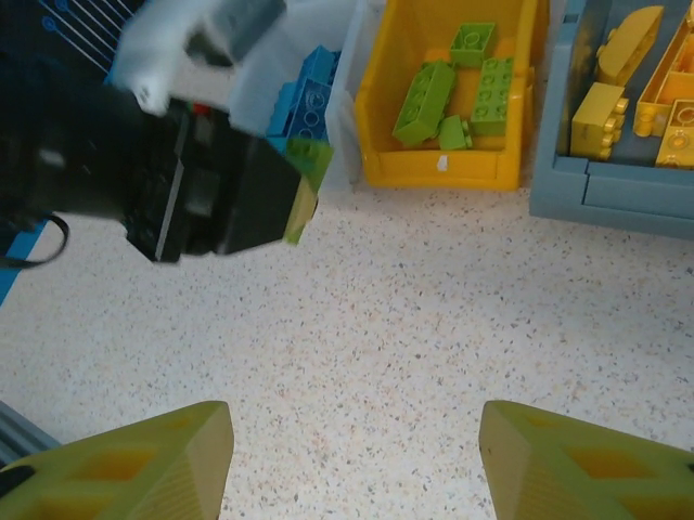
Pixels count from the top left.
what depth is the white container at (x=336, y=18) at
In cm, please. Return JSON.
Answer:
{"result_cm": 39.8}
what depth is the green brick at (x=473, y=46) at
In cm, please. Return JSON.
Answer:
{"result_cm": 36.7}
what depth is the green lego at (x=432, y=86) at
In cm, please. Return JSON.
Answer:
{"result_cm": 34.9}
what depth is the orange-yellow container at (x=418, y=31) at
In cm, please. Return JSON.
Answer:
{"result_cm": 38.6}
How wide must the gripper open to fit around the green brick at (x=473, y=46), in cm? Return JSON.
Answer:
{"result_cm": 3.7}
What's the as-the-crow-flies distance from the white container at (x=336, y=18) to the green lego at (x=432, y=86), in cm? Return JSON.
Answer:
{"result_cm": 12.7}
